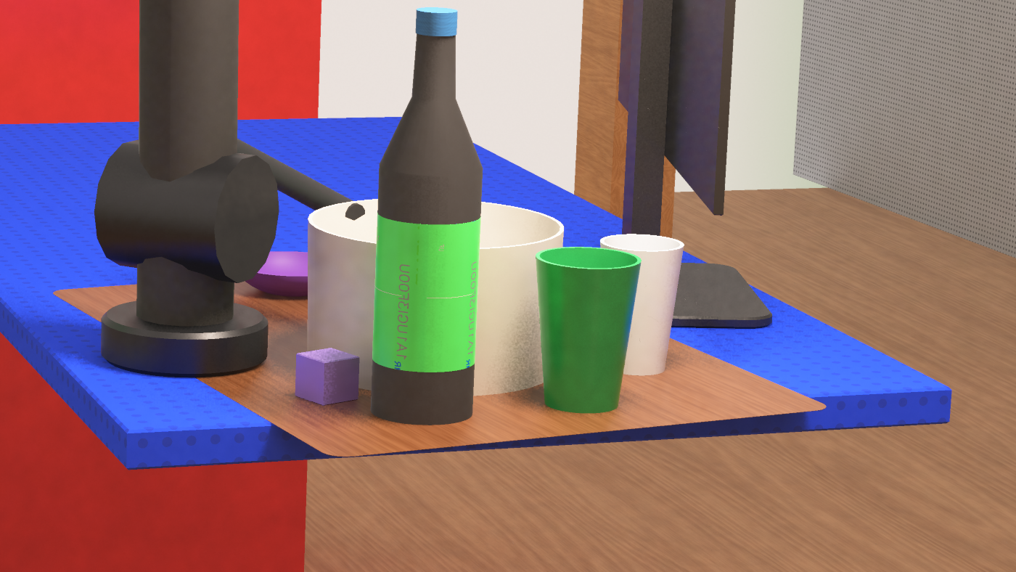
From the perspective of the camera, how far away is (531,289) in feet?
8.291

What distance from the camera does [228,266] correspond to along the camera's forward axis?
8.301ft

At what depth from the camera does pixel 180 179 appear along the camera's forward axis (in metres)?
2.523

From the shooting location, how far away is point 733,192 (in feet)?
25.402

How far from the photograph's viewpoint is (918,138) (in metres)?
7.475

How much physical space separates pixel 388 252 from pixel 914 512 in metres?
2.863

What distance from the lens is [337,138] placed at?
360.4 cm

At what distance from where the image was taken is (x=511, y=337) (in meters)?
2.523

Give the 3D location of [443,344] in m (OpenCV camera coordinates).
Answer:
(-0.047, 0.043, 2.416)

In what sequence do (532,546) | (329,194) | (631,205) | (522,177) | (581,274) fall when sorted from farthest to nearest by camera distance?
(532,546) > (522,177) > (631,205) > (329,194) > (581,274)

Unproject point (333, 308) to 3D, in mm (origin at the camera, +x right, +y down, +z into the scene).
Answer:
(-133, 17, 2531)

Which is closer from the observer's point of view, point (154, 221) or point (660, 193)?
point (154, 221)

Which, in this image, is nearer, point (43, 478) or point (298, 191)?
point (298, 191)

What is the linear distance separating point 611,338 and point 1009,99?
4.786 m

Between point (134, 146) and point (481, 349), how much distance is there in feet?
1.038

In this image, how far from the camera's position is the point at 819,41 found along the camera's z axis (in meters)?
7.862

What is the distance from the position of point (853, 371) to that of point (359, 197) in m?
0.775
